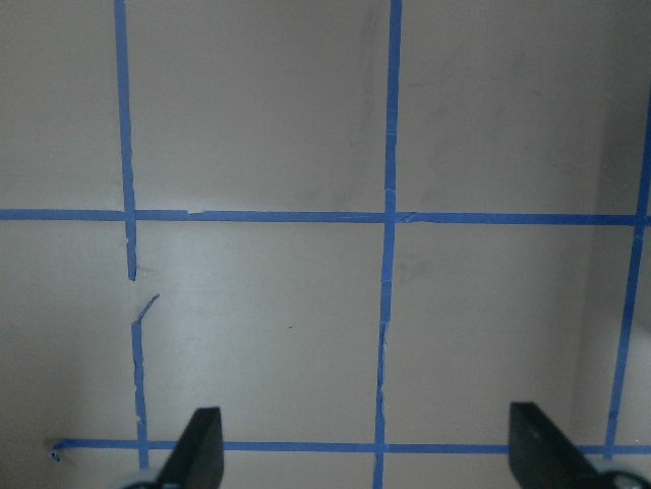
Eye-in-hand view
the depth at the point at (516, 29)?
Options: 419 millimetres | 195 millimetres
419 millimetres
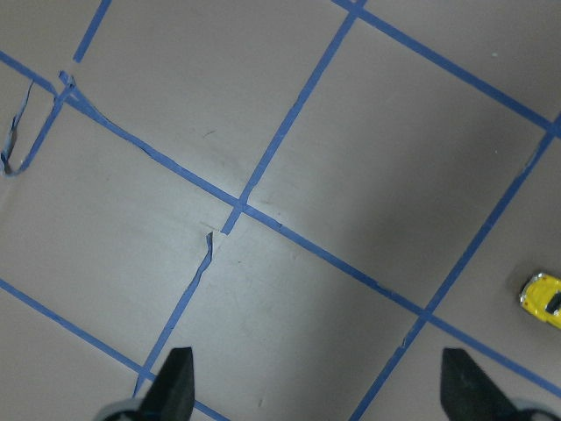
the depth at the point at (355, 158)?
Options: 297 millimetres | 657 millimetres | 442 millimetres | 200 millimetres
442 millimetres
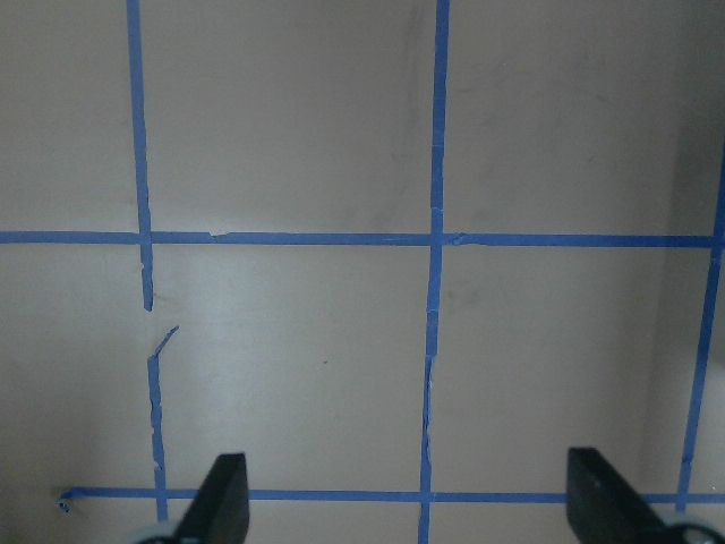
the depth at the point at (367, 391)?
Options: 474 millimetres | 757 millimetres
474 millimetres
